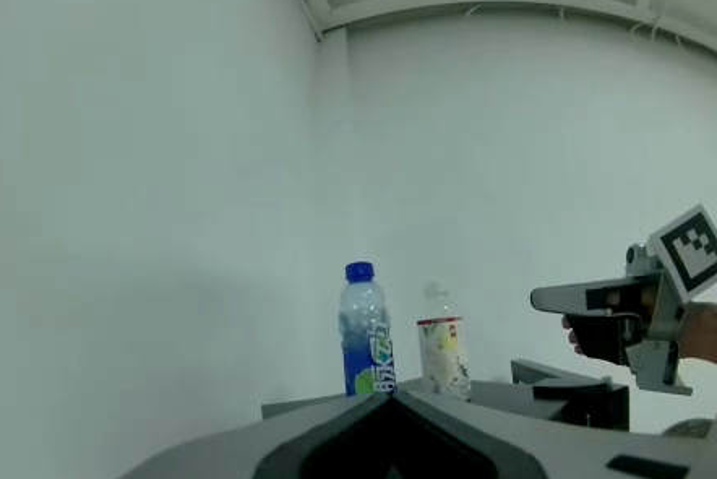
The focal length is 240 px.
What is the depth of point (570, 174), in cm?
73.1
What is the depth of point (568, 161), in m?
0.741
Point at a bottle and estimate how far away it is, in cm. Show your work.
Location: (364, 307)
Opposite edges: (339, 330), (389, 325)
Apparent size = √((389 - 339)² + (330 - 325)²) = 50 px
Actual size ≈ 6.2 cm
Distance from the camera = focal length × actual size / apparent size = 240 × 6.2 / 50 = 29.8 cm
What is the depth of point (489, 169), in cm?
77.9
